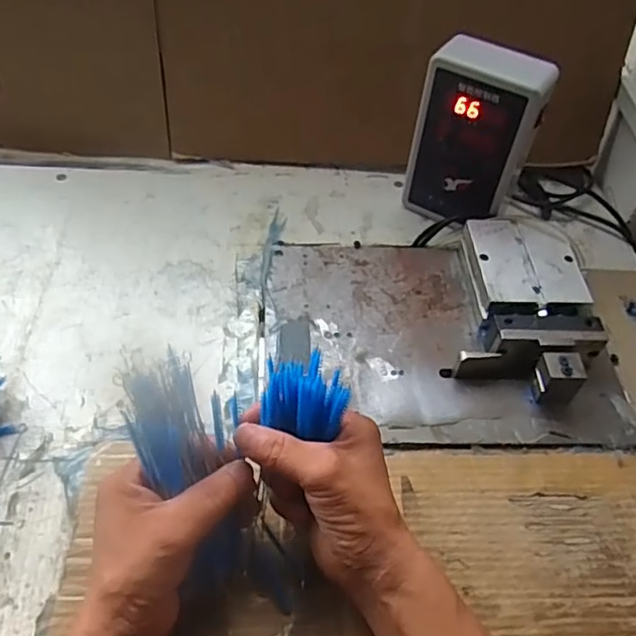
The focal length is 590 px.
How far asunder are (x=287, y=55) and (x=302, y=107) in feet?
0.198

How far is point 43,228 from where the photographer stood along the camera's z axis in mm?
627

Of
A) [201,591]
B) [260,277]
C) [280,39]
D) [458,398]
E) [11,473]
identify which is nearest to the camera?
[201,591]

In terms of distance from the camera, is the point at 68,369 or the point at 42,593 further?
the point at 68,369

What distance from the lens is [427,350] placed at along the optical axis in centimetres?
53.8

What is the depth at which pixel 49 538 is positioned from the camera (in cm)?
42.5

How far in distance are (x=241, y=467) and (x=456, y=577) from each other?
0.176 meters

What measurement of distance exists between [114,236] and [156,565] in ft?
1.267

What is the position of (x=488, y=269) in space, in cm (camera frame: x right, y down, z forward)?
(16.0, -4.6, 55.2)

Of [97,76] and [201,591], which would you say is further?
[97,76]

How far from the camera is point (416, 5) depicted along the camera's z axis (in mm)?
635

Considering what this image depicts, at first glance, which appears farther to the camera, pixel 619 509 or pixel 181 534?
pixel 619 509

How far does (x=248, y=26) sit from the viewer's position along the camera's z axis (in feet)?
2.168

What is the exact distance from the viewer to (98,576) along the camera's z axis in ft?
1.124

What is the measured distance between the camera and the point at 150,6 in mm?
635

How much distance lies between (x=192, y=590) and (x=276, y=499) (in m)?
0.078

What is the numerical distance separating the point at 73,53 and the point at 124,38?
0.067 m

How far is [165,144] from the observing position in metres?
0.708

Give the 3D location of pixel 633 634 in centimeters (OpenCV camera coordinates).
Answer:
(21.6, 21.7, 40.5)

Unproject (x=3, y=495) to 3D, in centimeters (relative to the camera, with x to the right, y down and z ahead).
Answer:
(-23.6, 13.3, 44.1)

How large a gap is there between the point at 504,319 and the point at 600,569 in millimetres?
205

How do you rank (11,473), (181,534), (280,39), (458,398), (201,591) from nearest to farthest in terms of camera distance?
(181,534)
(201,591)
(11,473)
(458,398)
(280,39)

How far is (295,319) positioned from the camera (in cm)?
55.0
